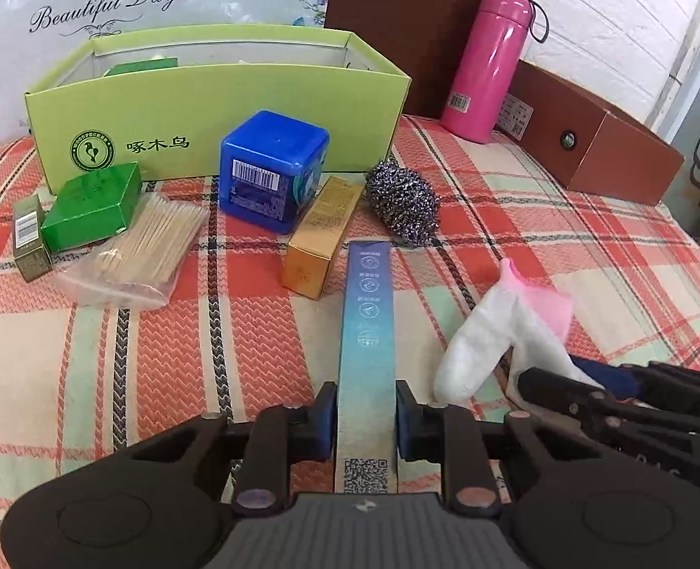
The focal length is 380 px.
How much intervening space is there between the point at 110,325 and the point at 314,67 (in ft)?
0.650

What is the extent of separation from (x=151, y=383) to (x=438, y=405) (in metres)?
0.126

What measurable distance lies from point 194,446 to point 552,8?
607 millimetres

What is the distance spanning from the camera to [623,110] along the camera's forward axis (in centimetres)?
52.0

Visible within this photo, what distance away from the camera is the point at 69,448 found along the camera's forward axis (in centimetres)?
11.8

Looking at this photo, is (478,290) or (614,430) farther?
(478,290)

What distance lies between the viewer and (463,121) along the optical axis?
38.3 centimetres

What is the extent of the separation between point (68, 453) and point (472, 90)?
461mm

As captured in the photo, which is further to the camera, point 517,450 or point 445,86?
point 445,86

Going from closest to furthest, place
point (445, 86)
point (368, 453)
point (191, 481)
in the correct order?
point (191, 481) → point (368, 453) → point (445, 86)

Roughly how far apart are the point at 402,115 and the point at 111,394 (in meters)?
0.409

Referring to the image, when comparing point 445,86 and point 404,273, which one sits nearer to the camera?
point 404,273

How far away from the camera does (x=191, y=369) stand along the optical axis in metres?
0.160

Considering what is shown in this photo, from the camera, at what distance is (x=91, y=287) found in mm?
166

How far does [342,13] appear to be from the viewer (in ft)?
1.055

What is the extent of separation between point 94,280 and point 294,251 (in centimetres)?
11.3

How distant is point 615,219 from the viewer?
374 mm

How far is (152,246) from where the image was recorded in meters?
0.190

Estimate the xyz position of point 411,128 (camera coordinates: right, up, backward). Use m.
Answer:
(0.066, 0.171, -0.379)

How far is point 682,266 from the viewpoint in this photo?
365 millimetres

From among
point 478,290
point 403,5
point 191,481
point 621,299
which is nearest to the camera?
point 191,481

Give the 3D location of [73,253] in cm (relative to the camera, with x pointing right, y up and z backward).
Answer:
(-17.5, 2.1, -18.7)

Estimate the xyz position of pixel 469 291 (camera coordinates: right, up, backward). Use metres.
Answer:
(0.079, -0.004, -0.236)
